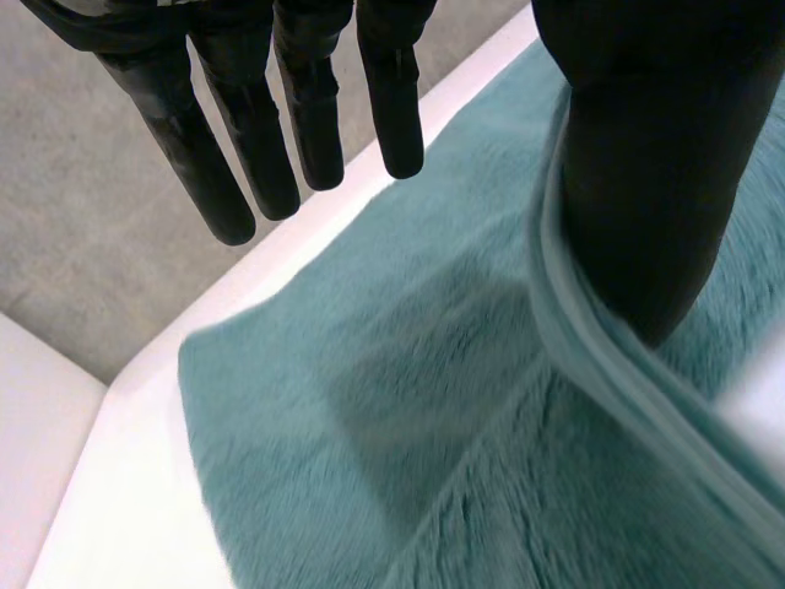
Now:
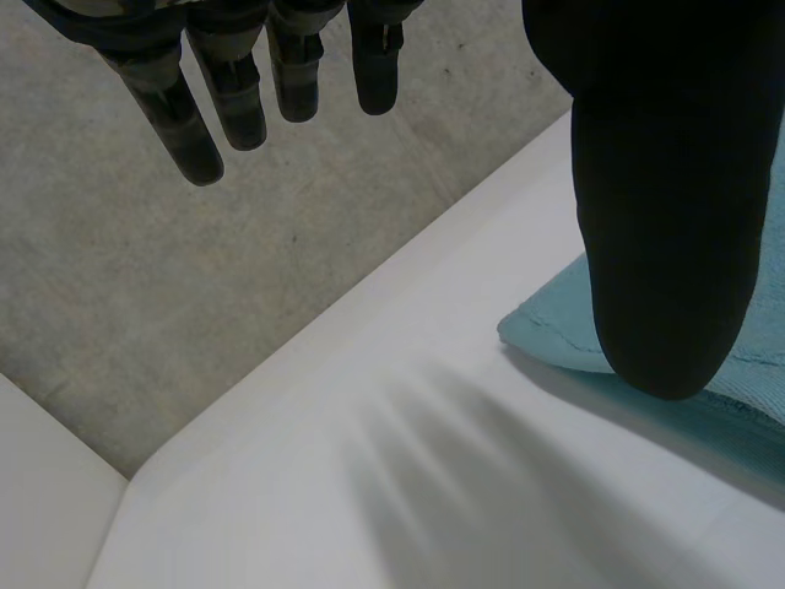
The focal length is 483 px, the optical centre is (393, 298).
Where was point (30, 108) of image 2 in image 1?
out of view
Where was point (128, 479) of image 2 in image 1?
[107, 385]
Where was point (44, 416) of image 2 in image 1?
[10, 324]
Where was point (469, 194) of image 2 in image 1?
[447, 76]
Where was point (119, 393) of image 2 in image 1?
[87, 300]
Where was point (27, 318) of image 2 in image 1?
out of view
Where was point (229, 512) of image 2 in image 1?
[201, 399]
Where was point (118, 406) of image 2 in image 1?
[88, 314]
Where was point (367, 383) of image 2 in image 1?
[337, 265]
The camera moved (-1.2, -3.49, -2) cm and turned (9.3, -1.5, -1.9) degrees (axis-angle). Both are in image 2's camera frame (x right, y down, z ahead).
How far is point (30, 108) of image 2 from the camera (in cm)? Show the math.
Match in image 1: out of view, so can't triangulate
Estimated depth ≈ 52.2 cm
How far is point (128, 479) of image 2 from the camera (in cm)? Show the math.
Match in image 1: (107, 385)
Lens distortion: small
Without the rotation = (107, 385) rotated by (-9.3, 1.5, 1.9) degrees = (108, 457)
Disparity in y = 457 - 479 = -22 px
Pixels from centre = 457 - 298 = 159 px
Depth = (focal length × move down - pixels from centre × move ahead) / disparity = (483 × (-3.49) - 159 × (-2)) / (-22) = (-1685.67 - (-318)) / (-22) = -1367.67 / (-22) = 62.2 cm
